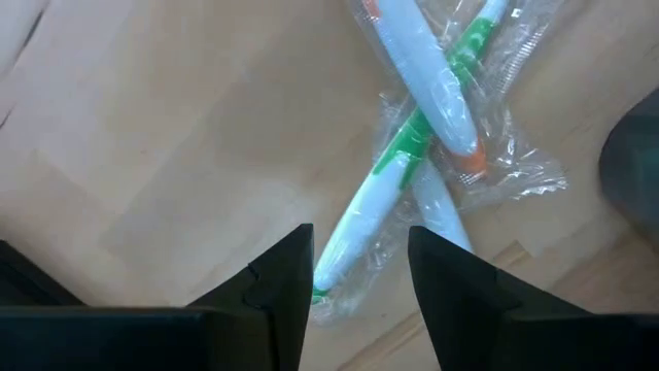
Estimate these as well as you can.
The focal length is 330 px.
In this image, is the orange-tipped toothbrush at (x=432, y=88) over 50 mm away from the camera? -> yes
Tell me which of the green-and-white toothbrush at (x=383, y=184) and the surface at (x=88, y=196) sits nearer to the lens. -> the green-and-white toothbrush at (x=383, y=184)
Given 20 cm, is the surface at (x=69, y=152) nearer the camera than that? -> yes
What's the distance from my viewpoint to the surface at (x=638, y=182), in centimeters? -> 12.2 cm
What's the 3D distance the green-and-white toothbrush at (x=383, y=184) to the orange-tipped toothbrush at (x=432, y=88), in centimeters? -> 3.7 cm
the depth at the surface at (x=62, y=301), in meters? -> 0.159 m
